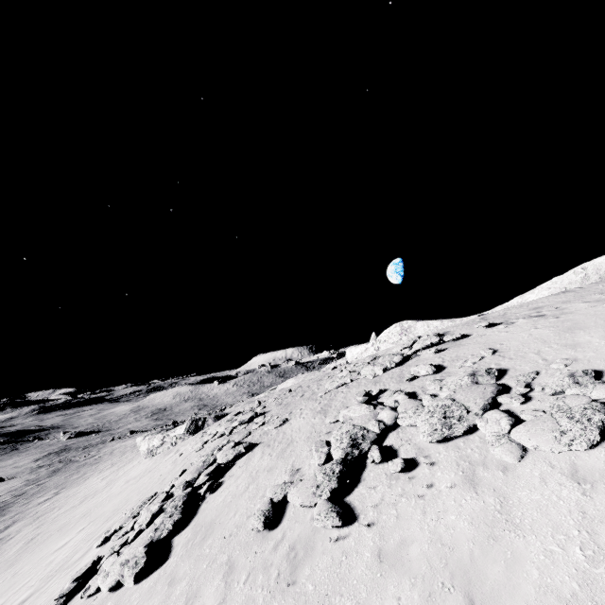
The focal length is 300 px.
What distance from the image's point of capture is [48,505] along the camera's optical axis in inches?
1180

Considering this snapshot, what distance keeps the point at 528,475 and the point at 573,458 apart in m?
0.97

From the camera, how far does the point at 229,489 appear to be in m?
12.2

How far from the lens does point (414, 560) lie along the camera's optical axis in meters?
6.14

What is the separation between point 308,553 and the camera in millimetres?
7426

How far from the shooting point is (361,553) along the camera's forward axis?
269 inches

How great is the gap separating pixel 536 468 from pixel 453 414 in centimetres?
241

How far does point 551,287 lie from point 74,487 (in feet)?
161

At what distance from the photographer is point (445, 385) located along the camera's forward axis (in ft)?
34.8

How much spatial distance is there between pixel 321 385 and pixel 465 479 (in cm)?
1493

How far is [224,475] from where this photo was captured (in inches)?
517

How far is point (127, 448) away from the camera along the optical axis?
167 ft

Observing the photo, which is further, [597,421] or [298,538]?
[298,538]

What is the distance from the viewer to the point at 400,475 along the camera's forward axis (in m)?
8.45

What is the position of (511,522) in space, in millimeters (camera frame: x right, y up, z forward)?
(4091, -4294, 5910)

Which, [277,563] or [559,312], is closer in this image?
[277,563]

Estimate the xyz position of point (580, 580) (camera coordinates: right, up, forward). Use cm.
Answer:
(431, -431, 469)

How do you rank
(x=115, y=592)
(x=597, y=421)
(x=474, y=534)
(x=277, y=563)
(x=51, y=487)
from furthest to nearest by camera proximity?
(x=51, y=487), (x=115, y=592), (x=277, y=563), (x=597, y=421), (x=474, y=534)

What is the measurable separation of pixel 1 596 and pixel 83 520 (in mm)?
5497

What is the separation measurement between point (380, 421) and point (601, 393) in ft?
19.6

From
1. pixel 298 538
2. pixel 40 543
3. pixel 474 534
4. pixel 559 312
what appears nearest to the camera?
pixel 474 534

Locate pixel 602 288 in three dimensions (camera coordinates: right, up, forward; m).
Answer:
(13.52, 0.62, 13.62)

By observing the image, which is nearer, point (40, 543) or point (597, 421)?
point (597, 421)
